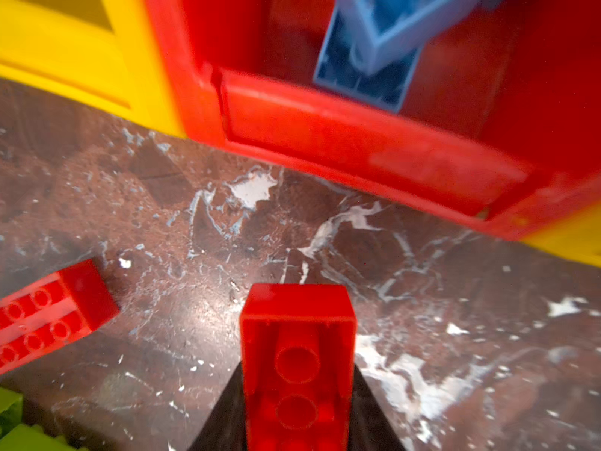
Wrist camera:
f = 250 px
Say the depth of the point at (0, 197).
5.0 inches

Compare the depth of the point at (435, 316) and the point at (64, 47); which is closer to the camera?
the point at (64, 47)

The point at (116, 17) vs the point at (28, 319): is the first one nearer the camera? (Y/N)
Y

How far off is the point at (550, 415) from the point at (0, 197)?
12.0 inches

